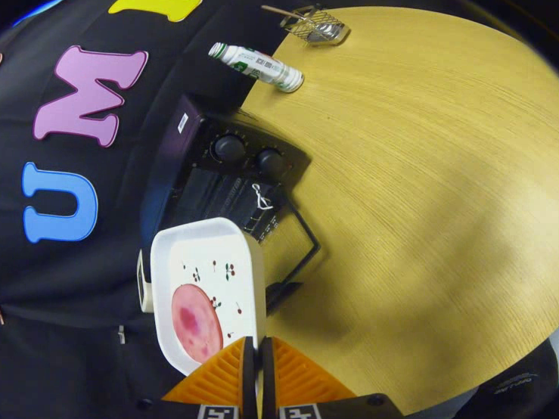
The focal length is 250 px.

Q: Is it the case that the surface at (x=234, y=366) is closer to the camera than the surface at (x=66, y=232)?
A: Yes
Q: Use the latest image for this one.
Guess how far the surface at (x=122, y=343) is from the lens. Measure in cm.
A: Around 65.2cm
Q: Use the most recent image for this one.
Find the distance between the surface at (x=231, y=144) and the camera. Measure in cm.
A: Around 28.7cm
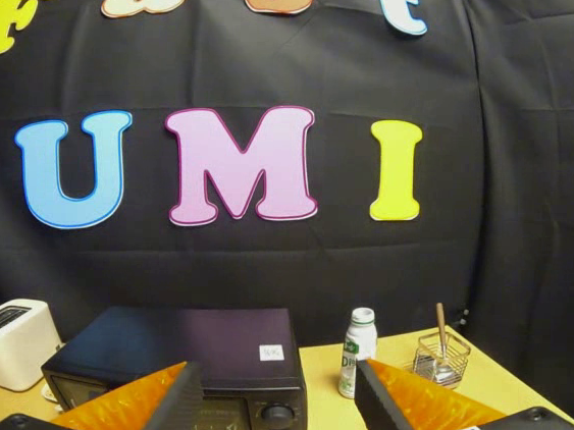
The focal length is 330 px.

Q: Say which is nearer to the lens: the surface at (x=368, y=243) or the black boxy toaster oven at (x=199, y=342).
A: The black boxy toaster oven at (x=199, y=342)
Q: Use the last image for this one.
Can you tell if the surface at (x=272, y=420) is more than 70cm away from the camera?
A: No
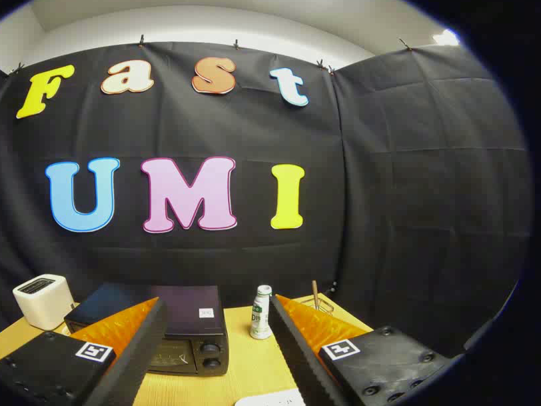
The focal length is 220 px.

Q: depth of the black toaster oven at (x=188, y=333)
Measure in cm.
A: Around 29.2cm
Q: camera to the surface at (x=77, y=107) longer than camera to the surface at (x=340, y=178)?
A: No
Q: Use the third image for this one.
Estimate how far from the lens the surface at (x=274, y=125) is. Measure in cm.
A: Around 100.0cm
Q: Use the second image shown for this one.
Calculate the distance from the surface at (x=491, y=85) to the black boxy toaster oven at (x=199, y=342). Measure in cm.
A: Around 122.7cm
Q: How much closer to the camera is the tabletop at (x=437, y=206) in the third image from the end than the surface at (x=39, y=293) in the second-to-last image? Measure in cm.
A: 48.1cm
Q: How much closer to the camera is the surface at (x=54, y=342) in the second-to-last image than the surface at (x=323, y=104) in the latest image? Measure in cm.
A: 56.8cm
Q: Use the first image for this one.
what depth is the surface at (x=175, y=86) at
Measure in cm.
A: Around 63.1cm
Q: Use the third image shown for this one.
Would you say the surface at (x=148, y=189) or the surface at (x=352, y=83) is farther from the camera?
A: The surface at (x=352, y=83)
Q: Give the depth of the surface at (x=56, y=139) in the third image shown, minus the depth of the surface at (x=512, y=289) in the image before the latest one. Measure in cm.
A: -33.0cm
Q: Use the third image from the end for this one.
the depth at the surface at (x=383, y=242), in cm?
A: Around 26.8cm
